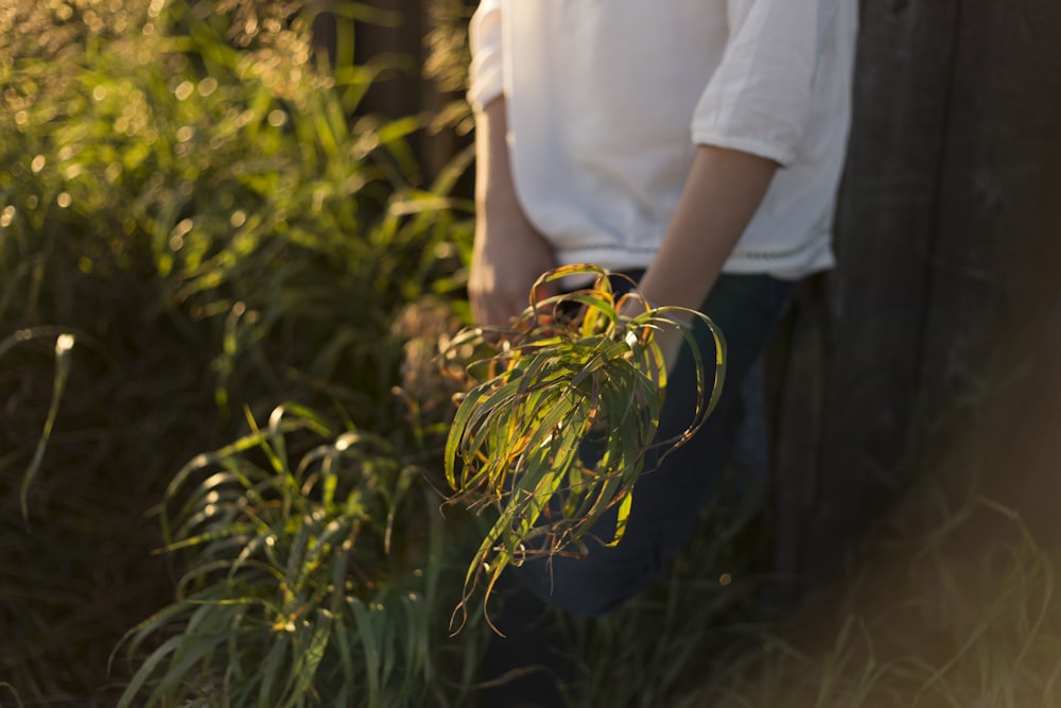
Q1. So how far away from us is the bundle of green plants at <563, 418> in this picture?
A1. 163 cm

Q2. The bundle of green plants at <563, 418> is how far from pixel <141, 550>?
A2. 98 cm

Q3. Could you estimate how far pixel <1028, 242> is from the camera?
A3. 216 cm

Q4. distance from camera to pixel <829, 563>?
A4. 242 cm

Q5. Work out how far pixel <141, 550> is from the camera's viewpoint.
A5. 235 cm

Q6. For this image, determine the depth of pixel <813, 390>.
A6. 237 cm

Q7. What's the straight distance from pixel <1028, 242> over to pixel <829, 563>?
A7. 59 cm

